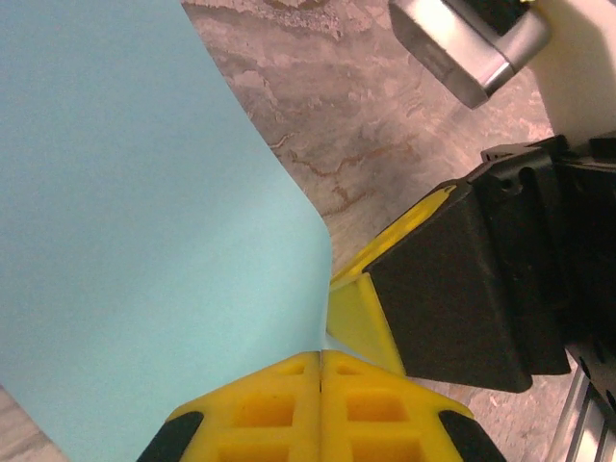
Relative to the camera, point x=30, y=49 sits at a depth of 0.108 meters.
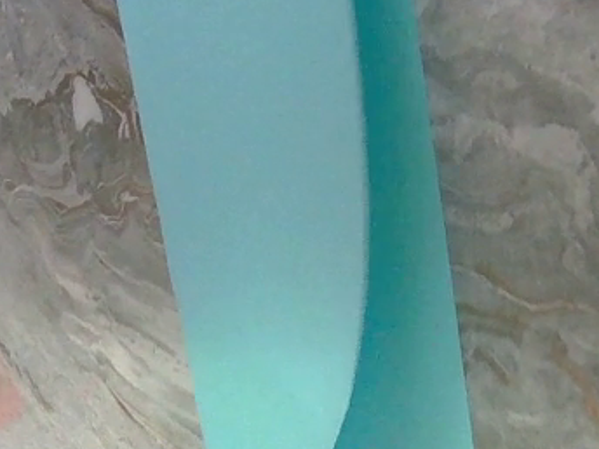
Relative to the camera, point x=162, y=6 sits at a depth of 0.180 meters.
